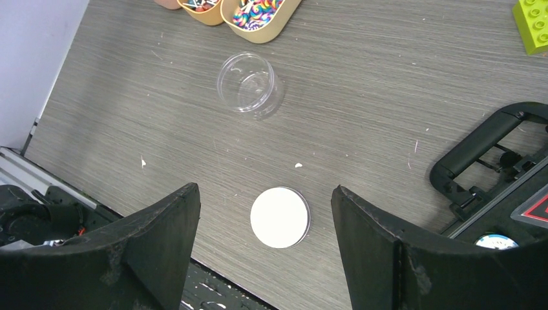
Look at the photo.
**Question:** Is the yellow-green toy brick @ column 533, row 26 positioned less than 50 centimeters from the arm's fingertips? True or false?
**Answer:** true

